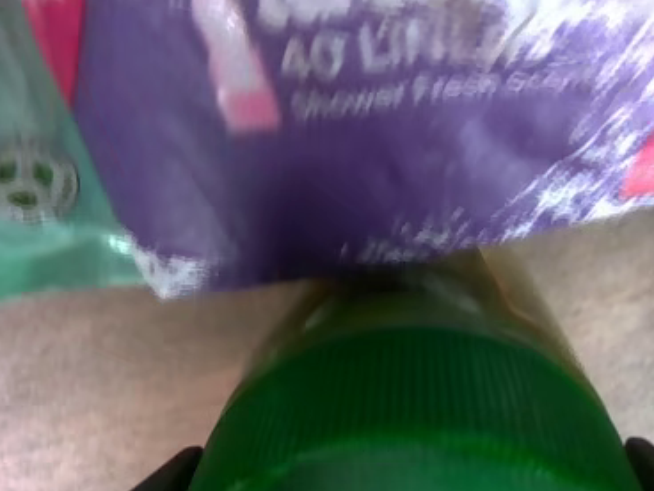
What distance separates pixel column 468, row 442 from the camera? 6.1cm
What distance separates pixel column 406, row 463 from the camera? 6.2cm
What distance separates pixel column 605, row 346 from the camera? 15.6cm
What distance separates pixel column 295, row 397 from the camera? 7.2cm
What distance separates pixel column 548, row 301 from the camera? 14.9cm
